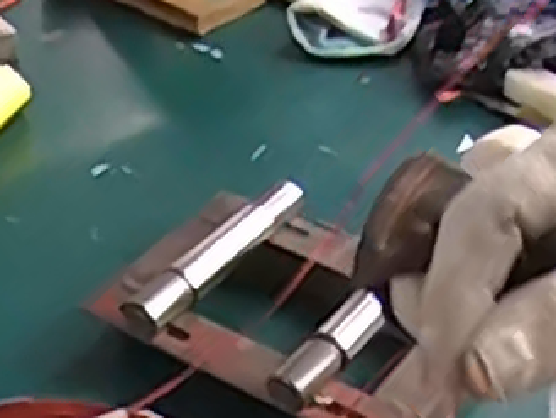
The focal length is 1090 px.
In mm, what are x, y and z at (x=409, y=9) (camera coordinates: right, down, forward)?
(112, -170, 927)

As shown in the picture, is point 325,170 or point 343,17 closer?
point 325,170

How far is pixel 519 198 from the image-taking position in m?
0.274

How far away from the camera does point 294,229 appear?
25.74 inches

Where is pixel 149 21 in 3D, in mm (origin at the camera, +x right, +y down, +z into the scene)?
(-108, -159, 948)

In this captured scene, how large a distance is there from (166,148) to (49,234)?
13.4 cm

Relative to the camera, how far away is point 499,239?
270 mm

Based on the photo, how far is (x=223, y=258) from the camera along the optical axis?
607mm

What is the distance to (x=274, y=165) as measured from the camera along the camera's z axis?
767 millimetres

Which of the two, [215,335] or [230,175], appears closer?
[215,335]

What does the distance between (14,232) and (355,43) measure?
1.077ft

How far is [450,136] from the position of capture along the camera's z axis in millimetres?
808

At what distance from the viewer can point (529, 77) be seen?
0.818 meters

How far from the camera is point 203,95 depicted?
0.872 m

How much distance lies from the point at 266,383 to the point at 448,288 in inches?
10.93

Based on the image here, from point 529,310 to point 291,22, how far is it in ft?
2.170

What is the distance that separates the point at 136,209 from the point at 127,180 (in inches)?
1.19

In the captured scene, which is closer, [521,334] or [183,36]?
[521,334]

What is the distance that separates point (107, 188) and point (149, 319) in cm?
19.5

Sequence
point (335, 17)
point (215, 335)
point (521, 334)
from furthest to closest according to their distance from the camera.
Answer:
point (335, 17) > point (215, 335) > point (521, 334)

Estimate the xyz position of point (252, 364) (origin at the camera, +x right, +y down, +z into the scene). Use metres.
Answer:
(-0.012, 0.077, 0.546)

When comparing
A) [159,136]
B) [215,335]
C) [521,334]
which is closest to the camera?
[521,334]

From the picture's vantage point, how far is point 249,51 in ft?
2.999
